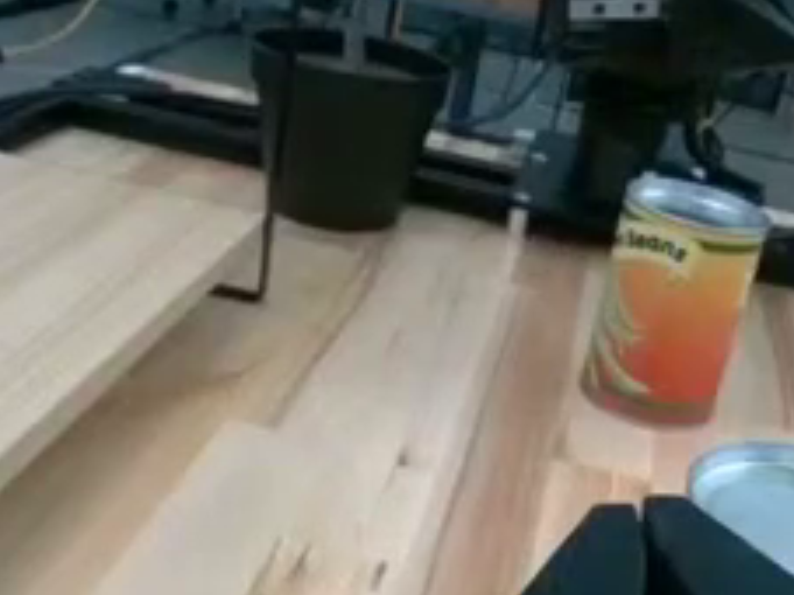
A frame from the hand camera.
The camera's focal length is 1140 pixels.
### Not the length, the width: how wide is the can seen at (687, 236)?
about 6.1 centimeters

### What depth would a depth sensor at the camera report for the can seen at (687, 236)?
about 49.1 centimeters

### How much does the can seen at (687, 236) measure along its longest side?
about 10.9 centimeters

